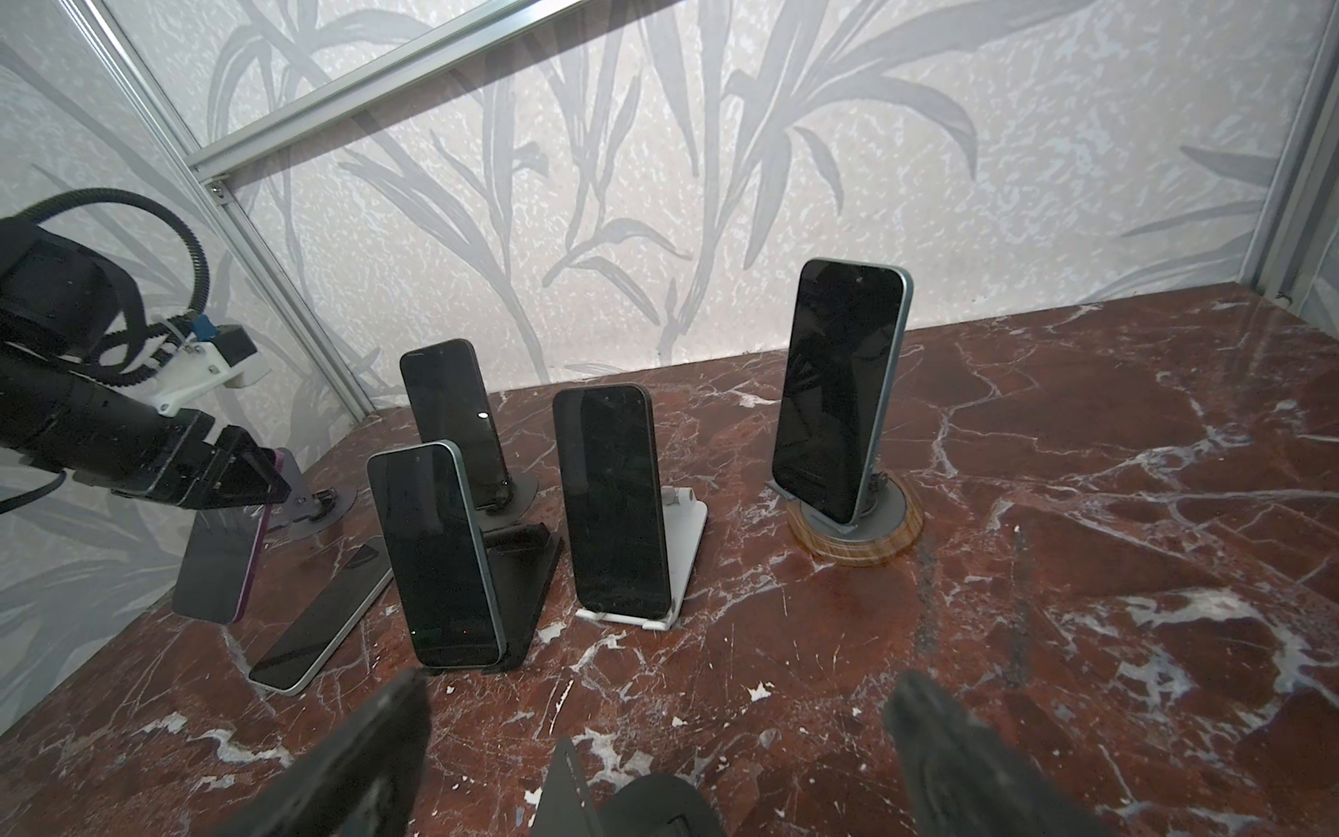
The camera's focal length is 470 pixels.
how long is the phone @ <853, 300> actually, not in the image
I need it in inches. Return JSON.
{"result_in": 5.7}
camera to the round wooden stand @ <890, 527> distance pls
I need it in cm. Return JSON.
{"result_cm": 32.2}
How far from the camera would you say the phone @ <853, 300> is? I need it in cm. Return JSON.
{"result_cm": 26.6}
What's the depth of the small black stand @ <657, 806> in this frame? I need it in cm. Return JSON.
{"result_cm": 24.4}
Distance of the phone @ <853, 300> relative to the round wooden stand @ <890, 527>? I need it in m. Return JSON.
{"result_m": 0.152}
